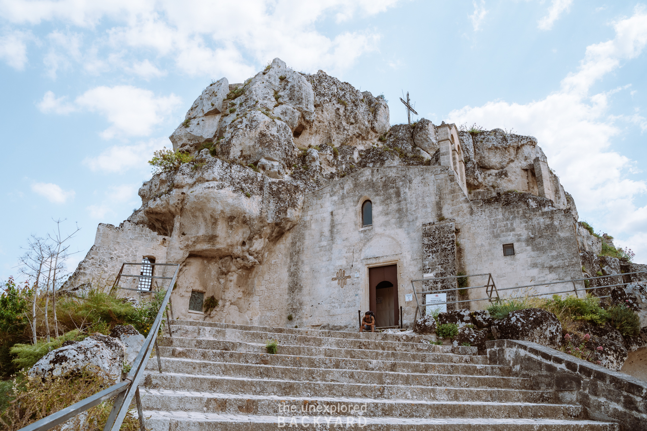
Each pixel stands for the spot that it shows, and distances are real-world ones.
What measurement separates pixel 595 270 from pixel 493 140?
30.2ft

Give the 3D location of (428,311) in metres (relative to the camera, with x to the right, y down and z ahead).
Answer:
(2.74, 2.49, 11.69)

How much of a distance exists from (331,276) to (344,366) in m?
7.91

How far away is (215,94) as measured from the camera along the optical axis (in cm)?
2016

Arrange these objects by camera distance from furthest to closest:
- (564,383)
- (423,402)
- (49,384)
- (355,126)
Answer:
(355,126) → (564,383) → (423,402) → (49,384)

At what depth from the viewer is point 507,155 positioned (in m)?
20.9

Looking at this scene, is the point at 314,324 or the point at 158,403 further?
the point at 314,324

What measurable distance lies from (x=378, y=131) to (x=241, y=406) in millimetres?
19652

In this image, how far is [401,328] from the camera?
40.6ft

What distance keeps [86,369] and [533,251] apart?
11.0 m

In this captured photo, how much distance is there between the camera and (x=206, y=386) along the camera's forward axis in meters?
5.03

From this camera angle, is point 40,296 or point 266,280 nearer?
point 40,296

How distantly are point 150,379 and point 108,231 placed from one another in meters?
11.2

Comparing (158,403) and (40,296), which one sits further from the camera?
(40,296)

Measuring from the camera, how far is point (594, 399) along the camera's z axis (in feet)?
18.7

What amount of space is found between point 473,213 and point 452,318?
521 centimetres

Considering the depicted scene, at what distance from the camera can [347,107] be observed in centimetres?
2191

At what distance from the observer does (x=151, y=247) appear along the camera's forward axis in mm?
15383

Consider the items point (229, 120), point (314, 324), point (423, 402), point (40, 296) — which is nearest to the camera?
point (423, 402)

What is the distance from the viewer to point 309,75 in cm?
2128

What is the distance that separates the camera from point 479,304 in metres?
12.3

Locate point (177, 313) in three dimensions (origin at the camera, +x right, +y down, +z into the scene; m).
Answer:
(-4.77, 3.20, 14.69)

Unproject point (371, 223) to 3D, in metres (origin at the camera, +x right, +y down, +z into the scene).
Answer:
(1.56, 0.25, 14.68)
